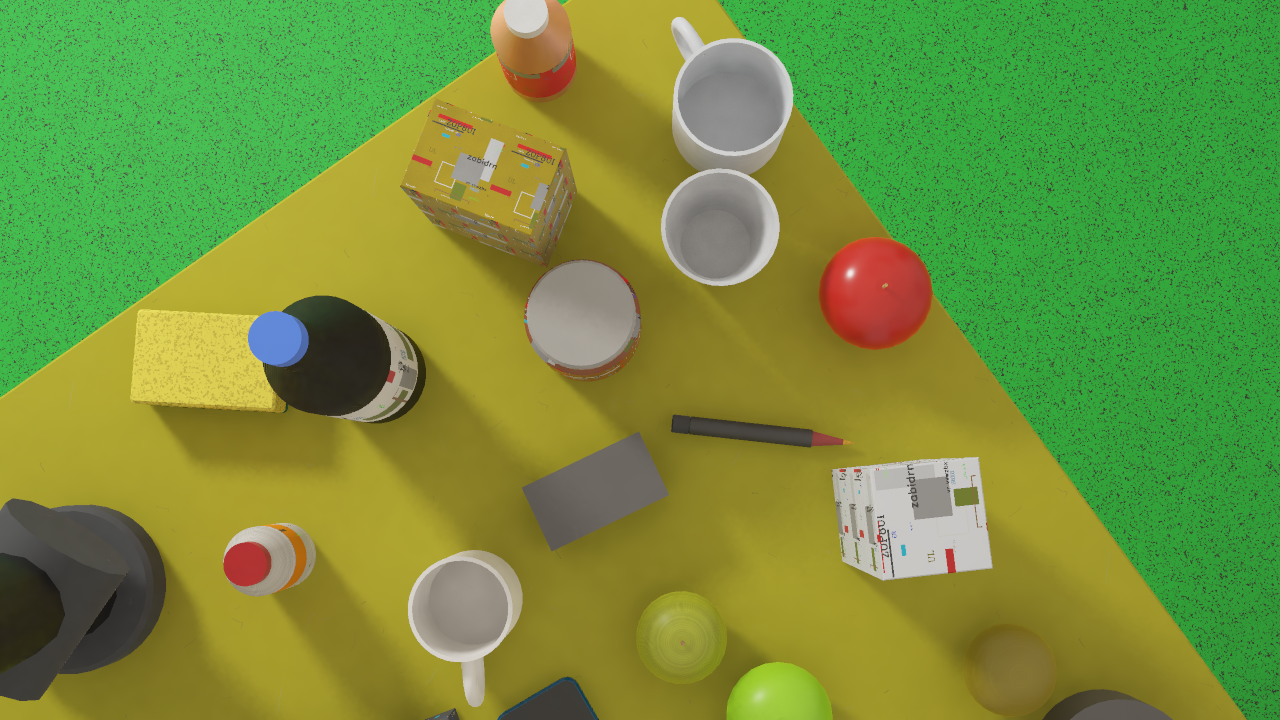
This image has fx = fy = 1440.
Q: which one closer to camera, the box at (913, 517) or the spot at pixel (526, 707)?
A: The box at (913, 517) sits closer.
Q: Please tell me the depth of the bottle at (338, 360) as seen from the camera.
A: I'd say 0.878 metres.
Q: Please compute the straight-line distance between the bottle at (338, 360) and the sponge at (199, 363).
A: Close to 0.235 metres.
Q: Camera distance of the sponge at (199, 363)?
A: Roughly 1.065 metres from the viewpoint.
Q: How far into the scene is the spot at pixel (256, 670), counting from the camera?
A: It's roughly 1.088 metres from the lens.
